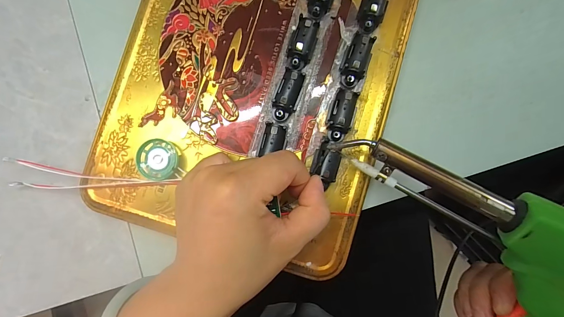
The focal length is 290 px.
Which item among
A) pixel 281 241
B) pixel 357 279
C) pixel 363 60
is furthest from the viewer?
pixel 357 279

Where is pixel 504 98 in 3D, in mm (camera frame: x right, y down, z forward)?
(168, -45, 216)

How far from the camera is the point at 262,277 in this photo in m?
0.152

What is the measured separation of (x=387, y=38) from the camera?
0.201 m

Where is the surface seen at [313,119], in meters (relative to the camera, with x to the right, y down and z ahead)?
(0.022, -0.027, 0.199)

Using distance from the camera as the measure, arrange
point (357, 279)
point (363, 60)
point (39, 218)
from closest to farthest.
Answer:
point (363, 60), point (39, 218), point (357, 279)

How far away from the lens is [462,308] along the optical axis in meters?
0.202

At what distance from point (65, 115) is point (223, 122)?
12.6 cm

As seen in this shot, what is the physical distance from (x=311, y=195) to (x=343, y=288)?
0.332 metres

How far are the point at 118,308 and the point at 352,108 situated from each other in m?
0.197

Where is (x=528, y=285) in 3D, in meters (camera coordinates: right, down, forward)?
(0.135, 0.070, 0.157)

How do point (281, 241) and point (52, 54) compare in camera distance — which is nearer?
point (281, 241)

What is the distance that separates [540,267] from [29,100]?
34.9 cm

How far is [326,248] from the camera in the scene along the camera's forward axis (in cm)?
19.4

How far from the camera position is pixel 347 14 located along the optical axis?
202mm

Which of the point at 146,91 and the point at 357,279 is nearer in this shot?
the point at 146,91

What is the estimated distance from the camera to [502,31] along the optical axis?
0.215 metres

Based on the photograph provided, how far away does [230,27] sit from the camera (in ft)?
0.667

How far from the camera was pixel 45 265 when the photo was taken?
211mm

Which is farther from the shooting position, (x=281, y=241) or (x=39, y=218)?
(x=39, y=218)

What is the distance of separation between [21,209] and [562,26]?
42.5cm

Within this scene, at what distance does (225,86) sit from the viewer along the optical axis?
20.1 cm

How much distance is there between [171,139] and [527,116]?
258 millimetres
